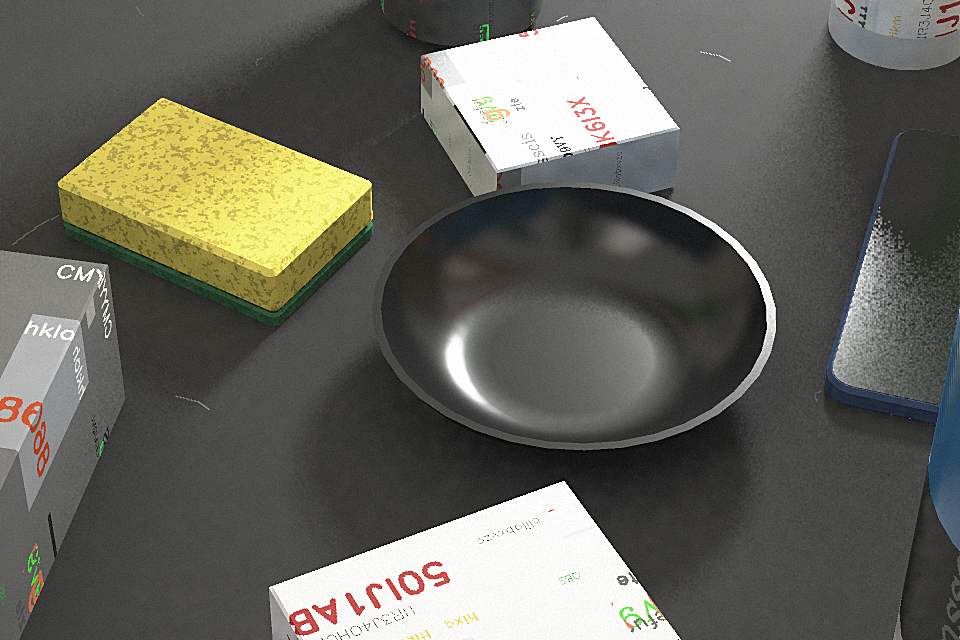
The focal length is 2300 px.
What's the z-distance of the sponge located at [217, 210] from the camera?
79.9 centimeters
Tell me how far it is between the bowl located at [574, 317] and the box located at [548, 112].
8.9 centimeters
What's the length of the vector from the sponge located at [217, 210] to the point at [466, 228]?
8.7 centimeters
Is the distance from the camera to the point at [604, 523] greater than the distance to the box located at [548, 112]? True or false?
false
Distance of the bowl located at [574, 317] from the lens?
79.1 centimeters
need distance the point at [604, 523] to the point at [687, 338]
8.7 centimeters
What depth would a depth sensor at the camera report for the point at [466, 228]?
80.1 centimeters
